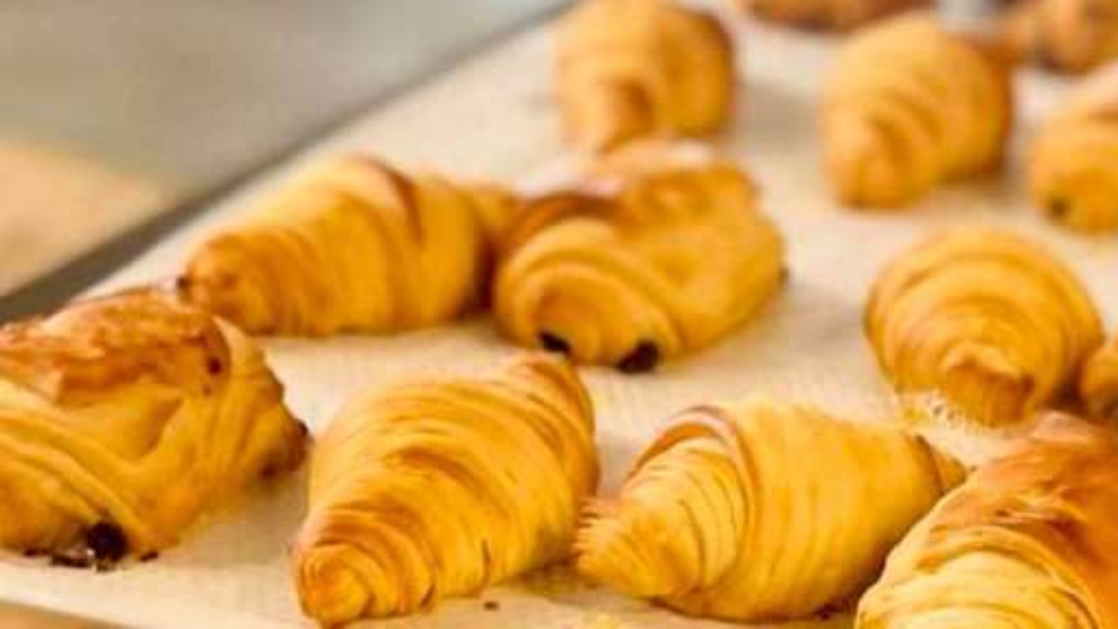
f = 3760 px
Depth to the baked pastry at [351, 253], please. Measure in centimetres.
110 centimetres.

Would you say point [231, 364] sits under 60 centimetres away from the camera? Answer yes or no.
No

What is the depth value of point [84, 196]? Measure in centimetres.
Around 126 centimetres.

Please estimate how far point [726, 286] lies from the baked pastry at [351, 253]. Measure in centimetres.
Approximately 11 centimetres.

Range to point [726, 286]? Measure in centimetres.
The camera is 113 centimetres from point [726, 286].

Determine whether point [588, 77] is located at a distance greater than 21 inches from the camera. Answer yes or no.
Yes

